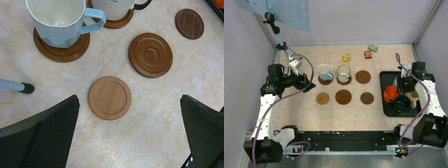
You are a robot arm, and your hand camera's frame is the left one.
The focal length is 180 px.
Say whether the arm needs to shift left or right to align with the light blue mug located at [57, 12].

left

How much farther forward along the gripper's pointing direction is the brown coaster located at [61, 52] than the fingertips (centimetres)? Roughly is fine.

18

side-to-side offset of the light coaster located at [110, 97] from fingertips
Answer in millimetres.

left by 40

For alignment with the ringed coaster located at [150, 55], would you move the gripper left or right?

right

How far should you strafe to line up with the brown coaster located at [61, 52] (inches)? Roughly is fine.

left by 5

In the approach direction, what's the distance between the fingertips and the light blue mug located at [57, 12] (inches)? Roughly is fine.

9

